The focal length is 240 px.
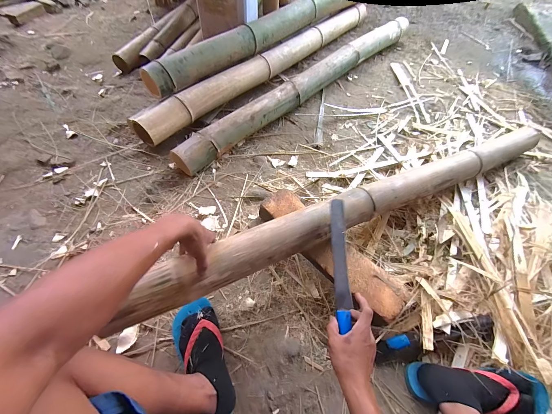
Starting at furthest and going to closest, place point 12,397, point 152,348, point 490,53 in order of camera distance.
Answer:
point 490,53, point 152,348, point 12,397

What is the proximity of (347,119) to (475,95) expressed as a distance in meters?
0.80

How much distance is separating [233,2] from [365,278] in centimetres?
124.3

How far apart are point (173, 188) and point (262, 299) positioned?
1.569 ft

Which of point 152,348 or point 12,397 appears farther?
point 152,348

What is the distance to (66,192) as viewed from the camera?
826 millimetres

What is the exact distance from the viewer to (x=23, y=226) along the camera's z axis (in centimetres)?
73.5

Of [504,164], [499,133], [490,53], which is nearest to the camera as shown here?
[504,164]

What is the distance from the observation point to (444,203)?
829mm

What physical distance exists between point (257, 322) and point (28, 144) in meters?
1.06

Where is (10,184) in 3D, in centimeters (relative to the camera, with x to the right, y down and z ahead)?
(-90.7, -7.6, 83.6)

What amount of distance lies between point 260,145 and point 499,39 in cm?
204.2

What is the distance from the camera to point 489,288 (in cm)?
63.1

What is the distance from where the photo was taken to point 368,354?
417 mm

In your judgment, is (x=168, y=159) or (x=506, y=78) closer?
(x=168, y=159)

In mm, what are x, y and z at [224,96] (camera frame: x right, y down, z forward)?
(-211, -448, 992)

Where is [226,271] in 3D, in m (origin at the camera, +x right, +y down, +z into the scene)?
(-0.103, 0.134, 0.508)

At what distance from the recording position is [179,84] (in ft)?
3.02

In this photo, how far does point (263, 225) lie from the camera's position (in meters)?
0.58

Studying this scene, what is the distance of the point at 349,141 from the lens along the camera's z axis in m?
1.04

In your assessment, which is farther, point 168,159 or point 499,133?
point 499,133

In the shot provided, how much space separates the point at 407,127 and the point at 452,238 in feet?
1.93

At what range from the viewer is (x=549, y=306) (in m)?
0.63
